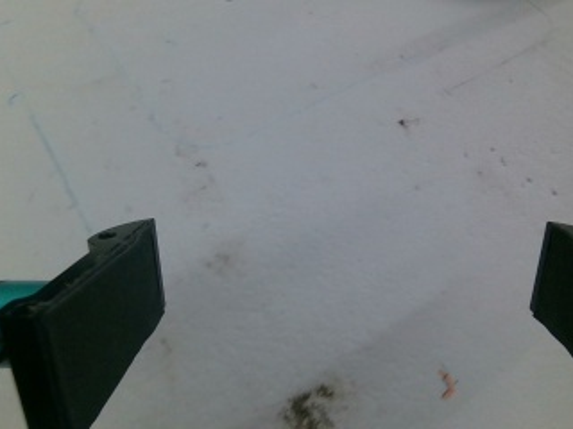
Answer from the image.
Can you tell how far point x=301, y=286 is from the camera?
6.8 in.
Please tell me the depth of point x=190, y=201 as seen from the camera.
7.6 in.
what is distance of the brownish stain seen at x=308, y=406 to the camera
5.9 in.
